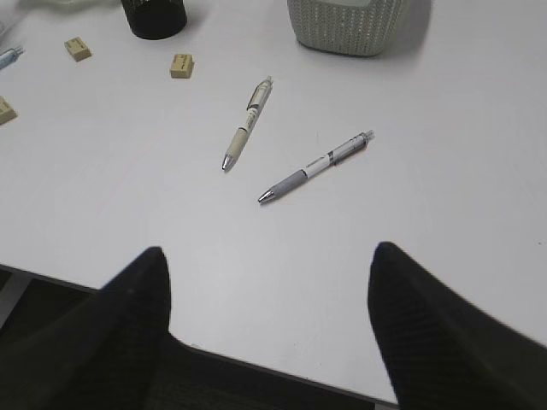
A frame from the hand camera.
pointing at the basket at (355, 27): required horizontal and vertical move
Right: 0.103 m / up: 0.042 m.
how much further does the gripper need to advance to be level with the basket at (355, 27)
0.404 m.
what's the forward distance to the pen at (357, 143) from the fingertips along the approach axis
0.302 m.
need to line the fingers up with the pen at (357, 143), which way, left or right?
Right.
